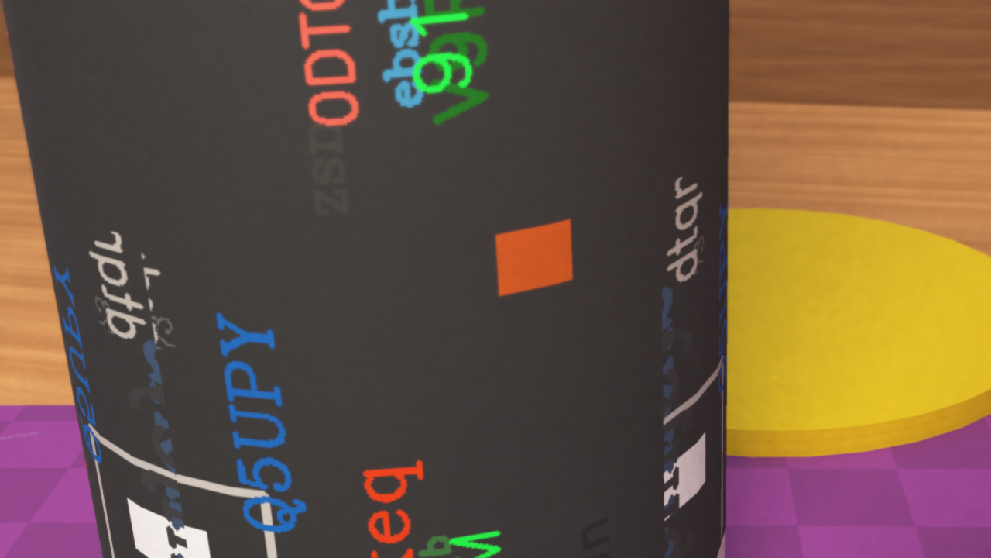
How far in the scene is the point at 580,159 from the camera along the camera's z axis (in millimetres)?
115

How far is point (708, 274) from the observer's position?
5.24 inches

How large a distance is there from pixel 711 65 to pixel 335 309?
0.039 meters

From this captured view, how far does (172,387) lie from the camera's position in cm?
12.2

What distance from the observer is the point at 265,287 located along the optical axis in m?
0.115

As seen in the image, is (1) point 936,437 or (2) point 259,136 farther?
(1) point 936,437

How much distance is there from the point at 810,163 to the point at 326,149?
0.712 ft

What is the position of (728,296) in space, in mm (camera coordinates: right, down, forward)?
(38, 3, 236)

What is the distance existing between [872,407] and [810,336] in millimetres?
24

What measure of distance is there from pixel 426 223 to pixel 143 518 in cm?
4.2

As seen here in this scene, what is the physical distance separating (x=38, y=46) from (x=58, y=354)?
0.428 feet

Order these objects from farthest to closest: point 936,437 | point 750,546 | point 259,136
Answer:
point 936,437, point 750,546, point 259,136

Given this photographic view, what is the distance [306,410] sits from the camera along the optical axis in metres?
0.118

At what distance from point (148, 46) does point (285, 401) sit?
30 millimetres

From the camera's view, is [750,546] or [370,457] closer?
[370,457]

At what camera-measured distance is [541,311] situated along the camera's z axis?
11.8cm

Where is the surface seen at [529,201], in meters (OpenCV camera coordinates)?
(0.003, -0.006, 0.114)

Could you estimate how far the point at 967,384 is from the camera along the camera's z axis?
203 millimetres

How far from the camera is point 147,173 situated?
11.5 cm

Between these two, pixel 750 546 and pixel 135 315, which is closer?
pixel 135 315

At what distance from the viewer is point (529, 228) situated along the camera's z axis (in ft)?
0.377

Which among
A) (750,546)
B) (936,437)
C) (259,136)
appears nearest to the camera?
(259,136)

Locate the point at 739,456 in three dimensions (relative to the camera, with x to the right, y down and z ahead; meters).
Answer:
(0.033, 0.024, 0.196)
